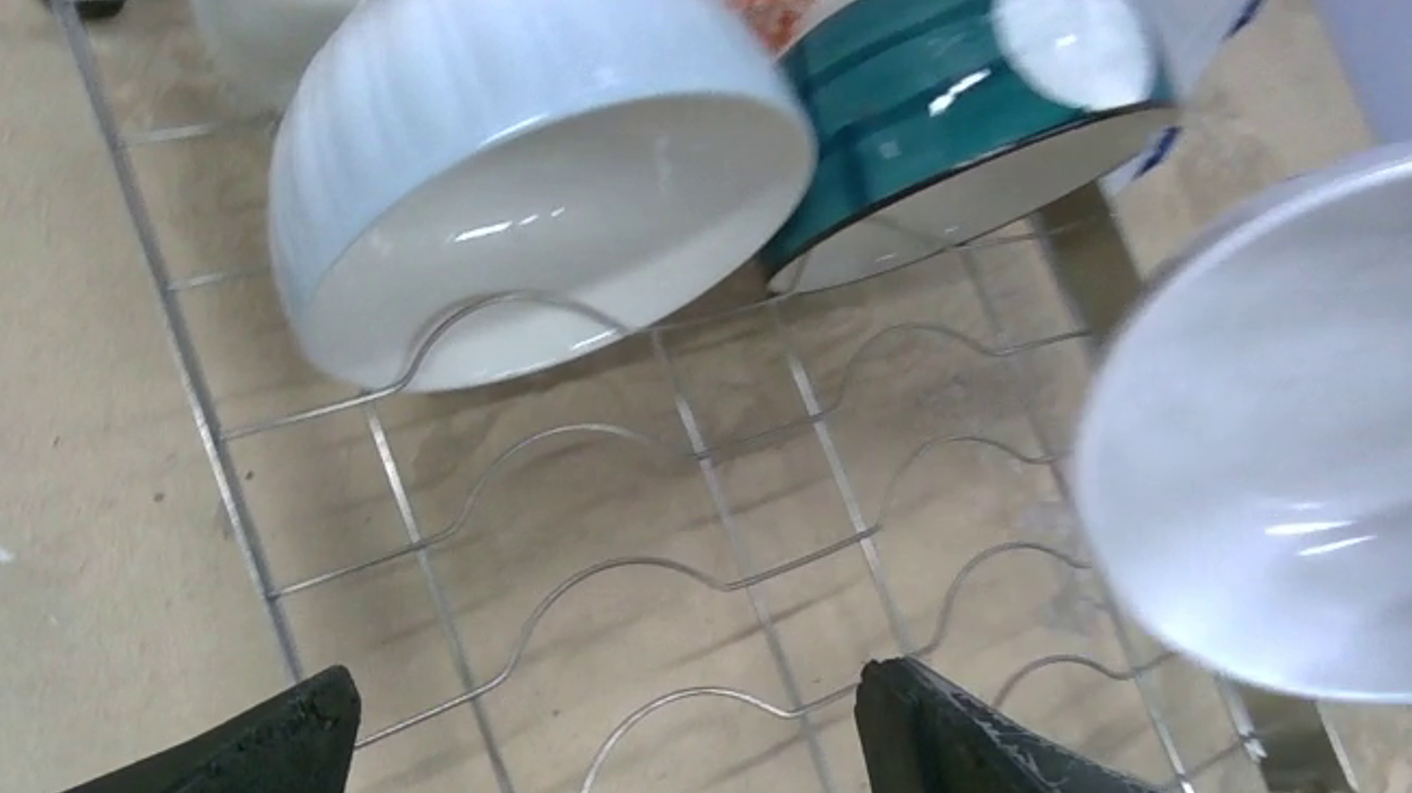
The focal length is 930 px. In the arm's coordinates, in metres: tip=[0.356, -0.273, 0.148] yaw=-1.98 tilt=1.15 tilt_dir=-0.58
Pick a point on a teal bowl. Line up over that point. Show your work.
Teal bowl: pixel (980, 98)
Where the gripper would land: (472, 731)
Offset right in the picture ≈ 0.076 m
Offset up in the picture ≈ 0.129 m
Picture right, in the arm's axes = (cos(yaw), sin(yaw)) = (cos(-1.98), sin(-1.98)) = (-0.398, -0.917)
Picture up, in the arm's axes = (-sin(yaw), cos(yaw)) = (0.917, -0.398)
Move = offset right * picture right + offset up * picture up = 0.076 * (-0.398, -0.917) + 0.129 * (0.917, -0.398) = (0.088, -0.121) m
New position = tip + move = (0.356, -0.273) + (0.088, -0.121) = (0.444, -0.394) m
Distance to move = sqrt(0.088^2 + (-0.121)^2) = 0.150 m
Lined up before the move (within 0.02 m)? 0.150 >= 0.02, so no
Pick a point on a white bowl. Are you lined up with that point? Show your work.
White bowl: pixel (1324, 454)
Where the gripper would land: (472, 731)
Offset right in the picture ≈ 0.134 m
Offset up in the picture ≈ 0.047 m
Picture right, in the arm's axes = (cos(yaw), sin(yaw)) = (cos(-1.98), sin(-1.98)) = (-0.398, -0.917)
Picture up, in the arm's axes = (-sin(yaw), cos(yaw)) = (0.917, -0.398)
Move = offset right * picture right + offset up * picture up = 0.134 * (-0.398, -0.917) + 0.047 * (0.917, -0.398) = (-0.010, -0.142) m
New position = tip + move = (0.356, -0.273) + (-0.010, -0.142) = (0.346, -0.415) m
Distance to move = sqrt((-0.010)^2 + (-0.142)^2) = 0.142 m
Lined up (within 0.02 m)? 0.142 >= 0.02, so no
